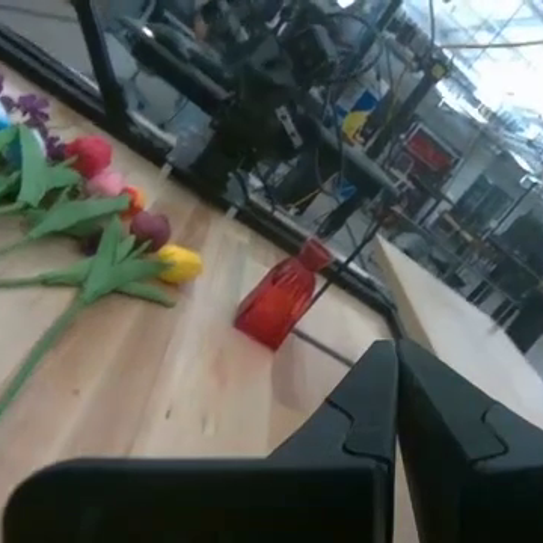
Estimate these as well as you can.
Does the stem at [65, 317] lie closer than 0.55 m to the tips of the claw?
=> Yes.
Please estimate how far the green leaf at [71, 211] lies ahead of the gripper tips along its pointing axis. Measure in metres.
=> 0.290
Gripper needs to go left or right to reach the green leaf at [71, 211]?
=> left
